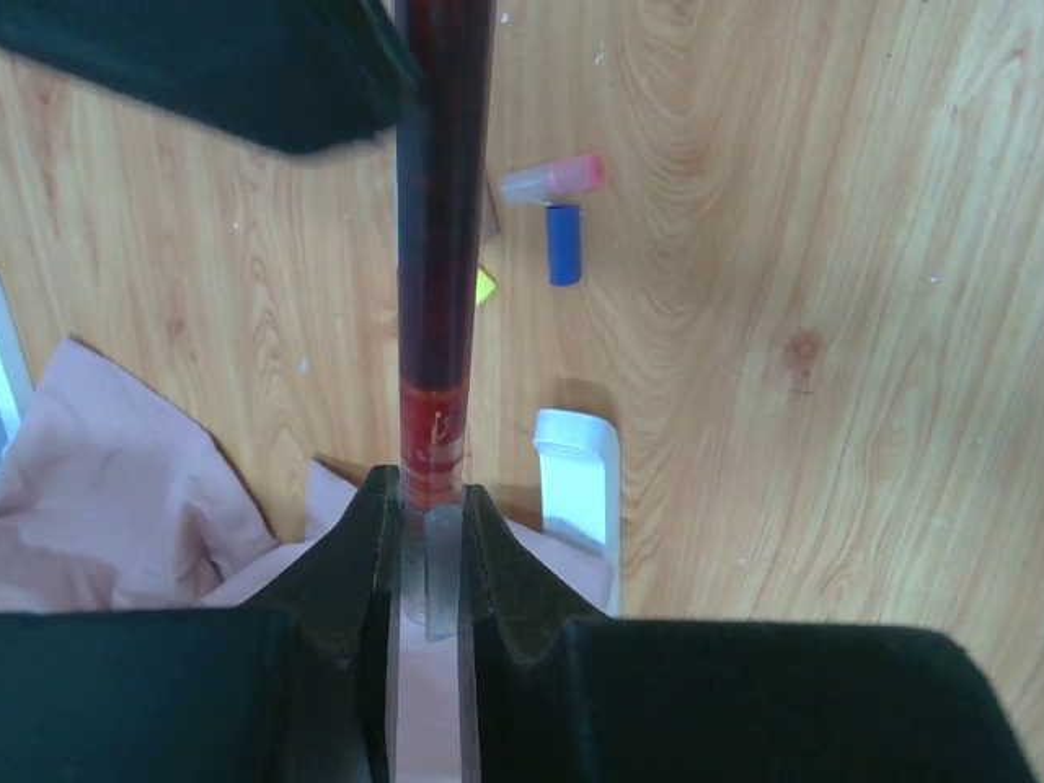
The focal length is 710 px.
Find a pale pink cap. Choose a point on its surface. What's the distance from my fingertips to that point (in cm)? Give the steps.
Where the fingertips would meet: pixel (431, 486), depth ≈ 14.9 cm
Pale pink cap: pixel (573, 175), depth ≈ 26.1 cm
Ahead = object depth - fingertip depth = 26.1 - 14.9 = 11.2 cm
Right of the fingertips ≈ 5.2 cm
Down from the fingertips ≈ -10.1 cm
Total distance = √(ahead² + right² + down²) = √(11.2² + 5.2² + (-10.1)²) = 16.0 cm
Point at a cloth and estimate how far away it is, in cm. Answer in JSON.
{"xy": [118, 526], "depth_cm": 54.4}
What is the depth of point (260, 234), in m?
0.369
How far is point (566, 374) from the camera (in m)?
0.302
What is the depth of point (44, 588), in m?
0.482
